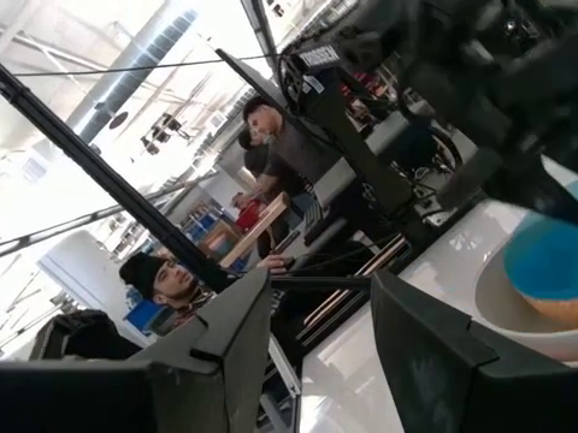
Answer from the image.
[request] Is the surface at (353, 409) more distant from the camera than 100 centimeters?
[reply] no
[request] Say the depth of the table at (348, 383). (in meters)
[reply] 0.580 meters or so.
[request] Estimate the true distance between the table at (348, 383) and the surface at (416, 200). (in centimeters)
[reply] Somewhere around 38.0 centimeters.
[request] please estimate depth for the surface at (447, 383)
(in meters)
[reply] 0.065 meters or so.
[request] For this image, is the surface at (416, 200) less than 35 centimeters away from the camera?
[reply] no
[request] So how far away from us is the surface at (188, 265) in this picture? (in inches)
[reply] I'd estimate 28.8 inches.
